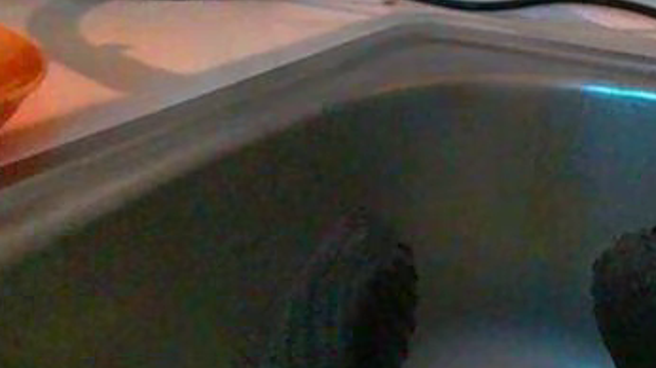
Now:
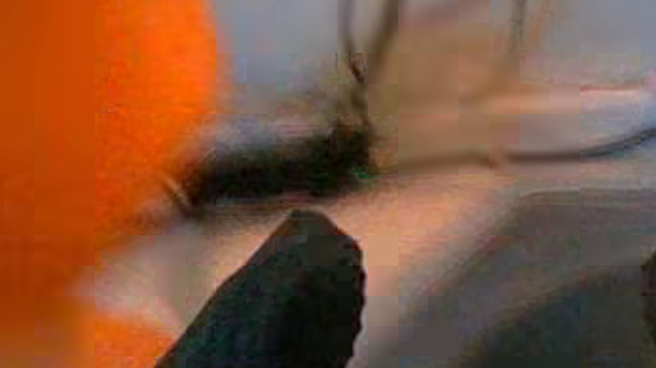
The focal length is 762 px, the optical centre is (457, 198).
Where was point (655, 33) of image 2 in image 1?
out of view
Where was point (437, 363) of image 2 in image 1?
[293, 119]
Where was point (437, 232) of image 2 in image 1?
[317, 36]
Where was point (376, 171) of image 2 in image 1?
out of view
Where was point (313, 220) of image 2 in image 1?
on the gripper
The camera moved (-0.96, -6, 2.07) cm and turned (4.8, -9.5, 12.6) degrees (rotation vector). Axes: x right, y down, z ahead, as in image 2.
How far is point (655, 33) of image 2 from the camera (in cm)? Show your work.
Same point in image 1: out of view, so can't triangulate
Depth ≈ 41.6 cm
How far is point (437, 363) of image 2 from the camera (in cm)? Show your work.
Same point in image 1: (293, 119)
Lens distortion: small
With the camera's turn undone = (293, 119) rotated by (-4.8, 9.5, -12.6) degrees = (415, 207)
Parallax in y = 207 - 363 = -156 px
Pixels from centre = 207 - 198 = 9 px
Depth = (focal length · move down - pixels from centre · move ahead) / parallax = (762 · (-6) - 9 · 2.07) / (-156) = (-4572 - 18.63) / (-156) = -4590.63 / (-156) = 29.4 cm
